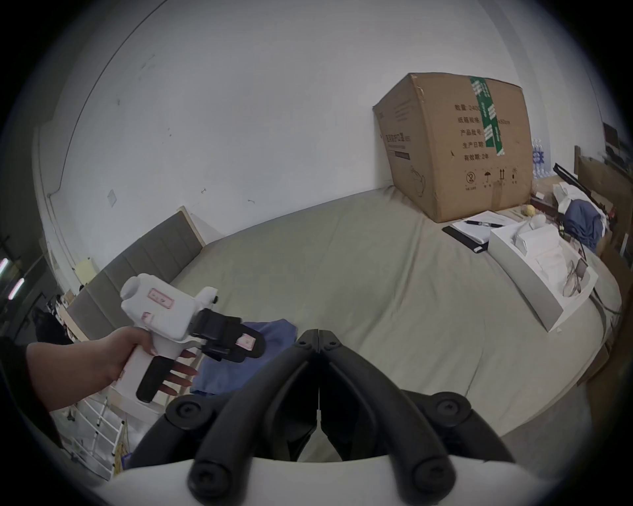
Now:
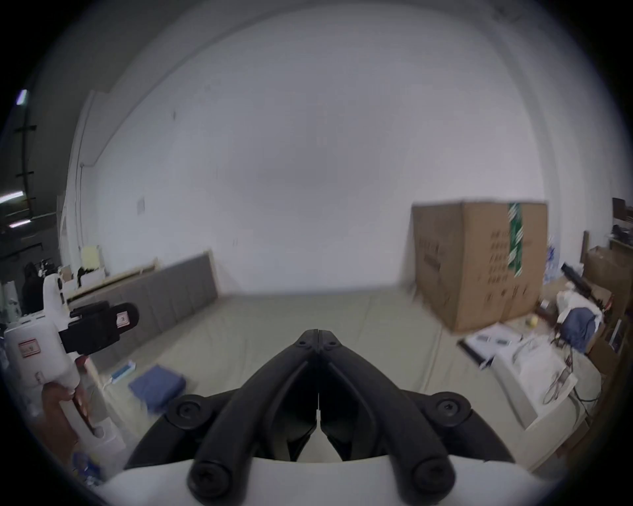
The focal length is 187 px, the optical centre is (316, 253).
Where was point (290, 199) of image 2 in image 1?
[244, 129]
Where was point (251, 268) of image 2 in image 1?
[225, 209]
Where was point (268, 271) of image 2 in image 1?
[241, 207]
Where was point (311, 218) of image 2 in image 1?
[268, 141]
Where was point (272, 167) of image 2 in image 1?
[219, 106]
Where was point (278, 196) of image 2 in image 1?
[232, 130]
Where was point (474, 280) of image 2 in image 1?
[447, 157]
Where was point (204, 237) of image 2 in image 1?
[174, 197]
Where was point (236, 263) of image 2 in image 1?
[209, 210]
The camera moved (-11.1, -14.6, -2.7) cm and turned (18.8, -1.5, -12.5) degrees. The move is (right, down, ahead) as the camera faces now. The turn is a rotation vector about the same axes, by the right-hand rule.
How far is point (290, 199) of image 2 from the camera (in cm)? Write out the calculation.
In image 1: (244, 129)
Lens distortion: too large to triangulate
Estimated depth ≈ 119.9 cm
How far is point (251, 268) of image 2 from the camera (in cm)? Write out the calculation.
In image 1: (225, 209)
Lens distortion: too large to triangulate
Estimated depth ≈ 136.1 cm
